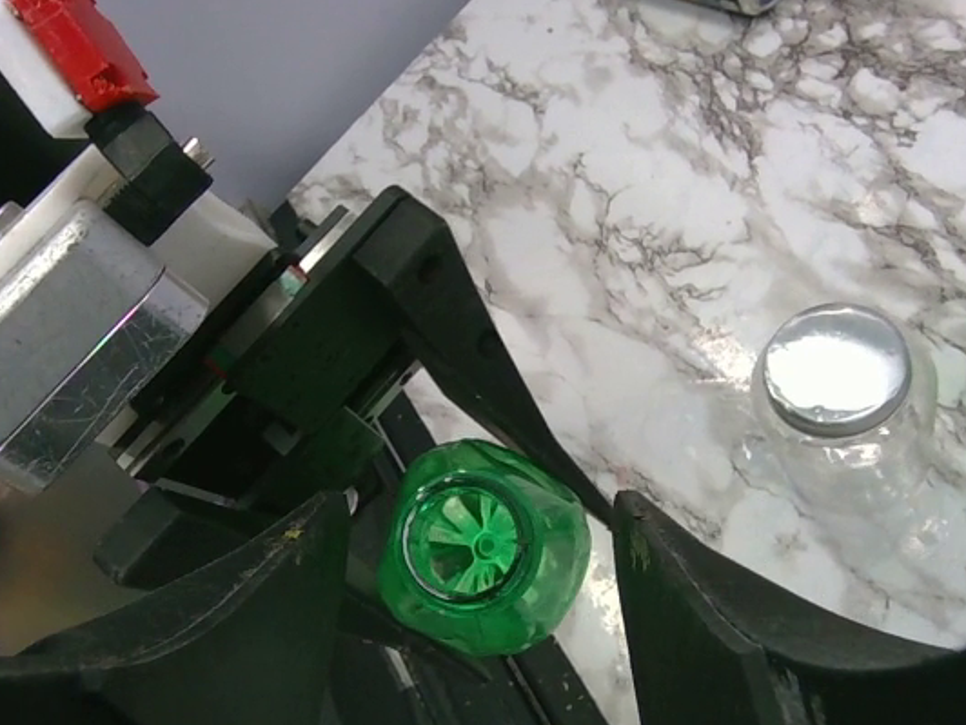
(1) Would the camera flash's light be weaker by the time it reached the small cap at (836, 366) than at the green bottle at (485, 562)?
Solution: Yes.
(2) If the photo were flipped upside down, which of the green bottle at (485, 562) or the small cap at (836, 366) would end up nearer the bottom edge?
Solution: The small cap.
(3) If this image were shown on a transparent display and viewed from its front, is the green bottle at (485, 562) to the left or right of the small cap at (836, 366)?
Solution: Left.
(4) Is `depth(the small cap at (836, 366)) - depth(the green bottle at (485, 562))` positive or negative?
Solution: Positive.
(5) Sweeping the small cap at (836, 366) closer to the green bottle at (485, 562): fingers go on which side of the small cap at (836, 366), left or right, in the camera view?
Solution: Right.
